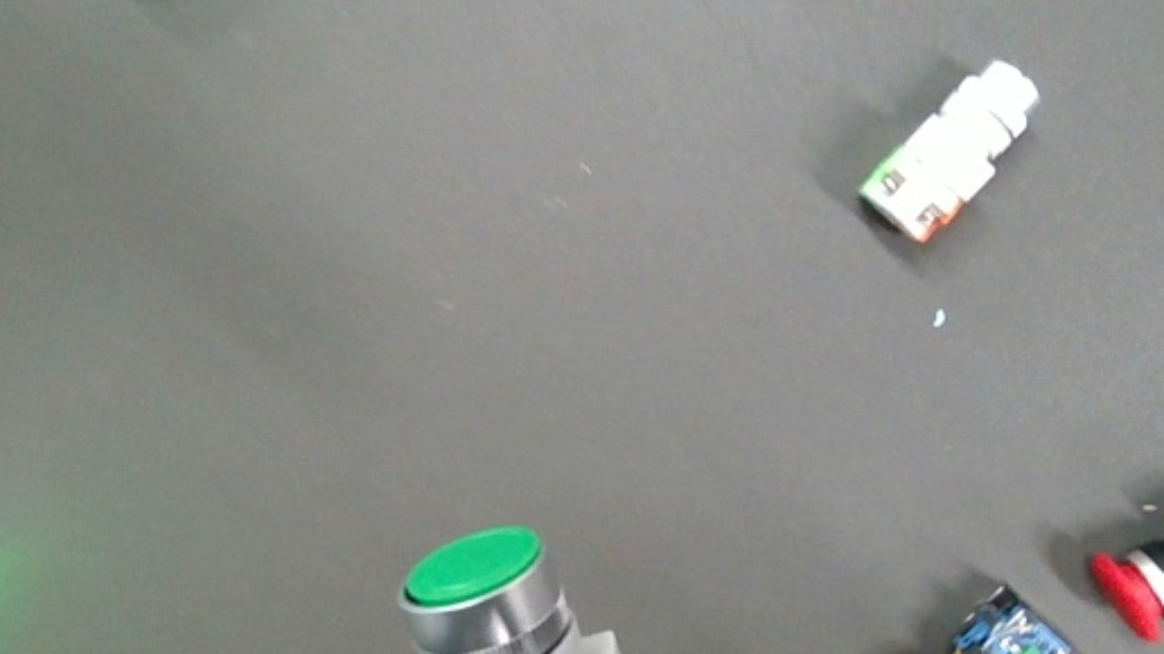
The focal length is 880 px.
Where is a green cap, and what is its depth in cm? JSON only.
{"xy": [477, 564], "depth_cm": 15.2}
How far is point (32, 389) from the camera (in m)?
0.444
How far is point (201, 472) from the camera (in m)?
0.436
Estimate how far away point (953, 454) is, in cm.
36.3
